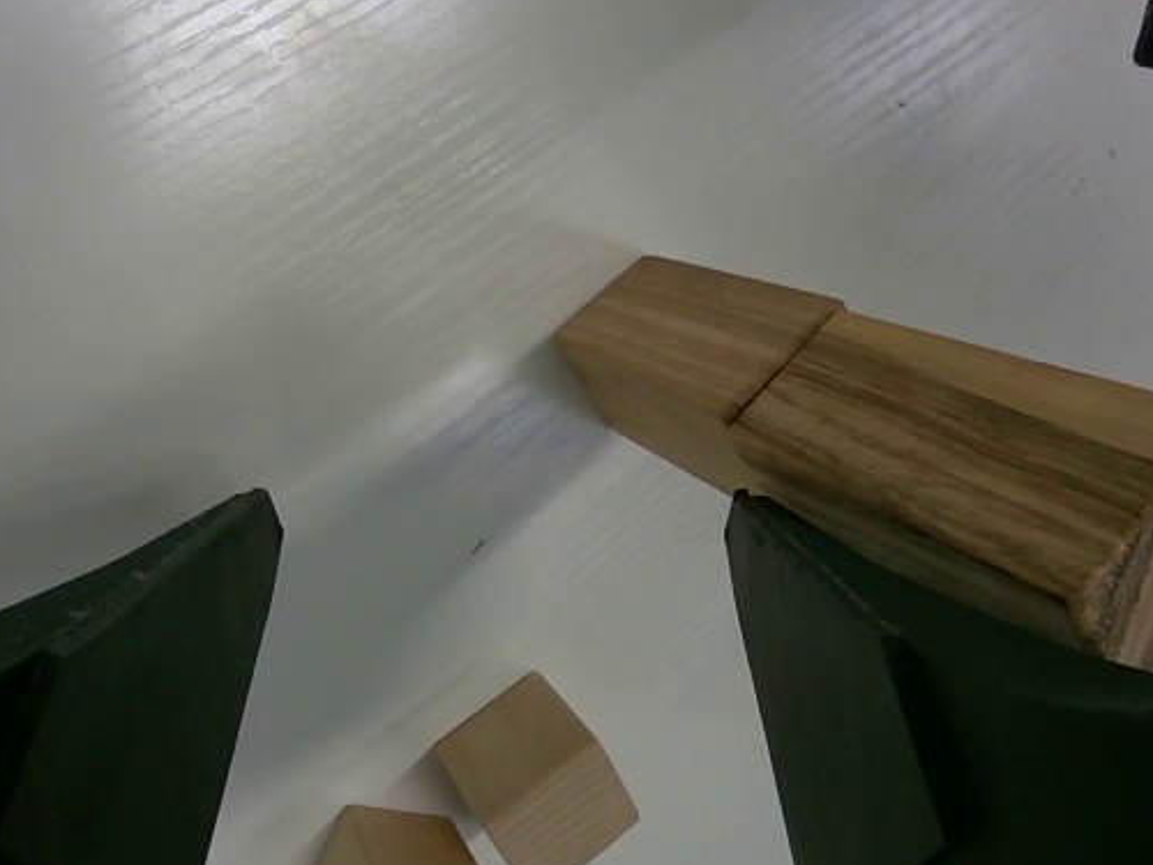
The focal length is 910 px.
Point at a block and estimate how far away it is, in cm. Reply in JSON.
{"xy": [526, 766], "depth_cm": 19.6}
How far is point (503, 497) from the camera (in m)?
0.20
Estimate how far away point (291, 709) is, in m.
0.19
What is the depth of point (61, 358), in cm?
15.1
